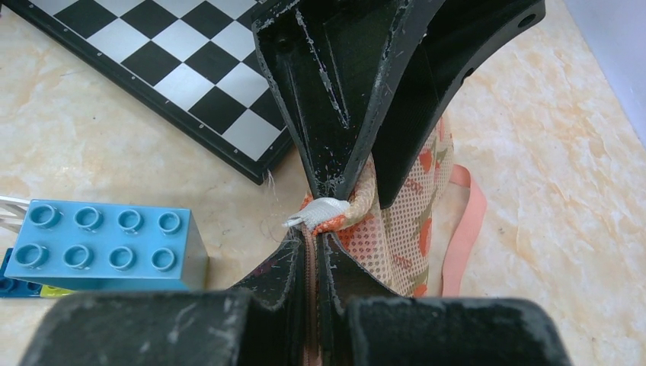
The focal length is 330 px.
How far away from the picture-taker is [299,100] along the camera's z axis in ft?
0.46

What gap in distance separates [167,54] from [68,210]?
19.7 cm

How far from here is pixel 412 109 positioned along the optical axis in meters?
0.16

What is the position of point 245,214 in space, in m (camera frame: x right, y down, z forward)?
(-0.064, 0.024, 0.272)

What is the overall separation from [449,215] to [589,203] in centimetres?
18.2

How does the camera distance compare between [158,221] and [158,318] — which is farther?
[158,221]

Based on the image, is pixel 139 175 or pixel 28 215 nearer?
pixel 28 215

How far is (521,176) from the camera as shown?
356 mm

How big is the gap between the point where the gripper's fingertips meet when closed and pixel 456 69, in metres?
0.10

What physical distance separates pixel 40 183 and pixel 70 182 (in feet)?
0.06

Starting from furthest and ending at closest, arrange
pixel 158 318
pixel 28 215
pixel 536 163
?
pixel 536 163
pixel 28 215
pixel 158 318

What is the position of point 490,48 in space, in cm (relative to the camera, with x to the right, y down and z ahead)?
(7.8, -6.4, 15.2)

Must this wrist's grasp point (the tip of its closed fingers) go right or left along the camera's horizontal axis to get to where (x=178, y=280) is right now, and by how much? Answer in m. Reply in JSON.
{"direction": "left", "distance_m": 0.058}

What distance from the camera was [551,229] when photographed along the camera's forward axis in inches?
13.35

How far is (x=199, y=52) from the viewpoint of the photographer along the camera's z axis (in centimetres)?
29.5

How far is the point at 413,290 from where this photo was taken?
22.4cm

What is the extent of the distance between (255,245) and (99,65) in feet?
0.64

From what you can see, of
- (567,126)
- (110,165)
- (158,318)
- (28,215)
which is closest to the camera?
(158,318)

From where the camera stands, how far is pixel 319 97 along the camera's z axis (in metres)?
0.13

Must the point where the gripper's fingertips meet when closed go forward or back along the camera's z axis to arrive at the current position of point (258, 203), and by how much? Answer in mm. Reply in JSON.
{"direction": "forward", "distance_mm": 129}

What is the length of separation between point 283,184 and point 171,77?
0.13 meters

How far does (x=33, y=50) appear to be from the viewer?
0.28m

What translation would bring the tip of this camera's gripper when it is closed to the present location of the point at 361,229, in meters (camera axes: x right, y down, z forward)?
(0.022, 0.000, 0.006)

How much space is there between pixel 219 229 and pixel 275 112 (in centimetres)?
11.1

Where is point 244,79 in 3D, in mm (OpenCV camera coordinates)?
(-70, -95, 295)

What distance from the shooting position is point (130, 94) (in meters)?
0.27

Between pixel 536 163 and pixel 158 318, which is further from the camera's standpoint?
pixel 536 163
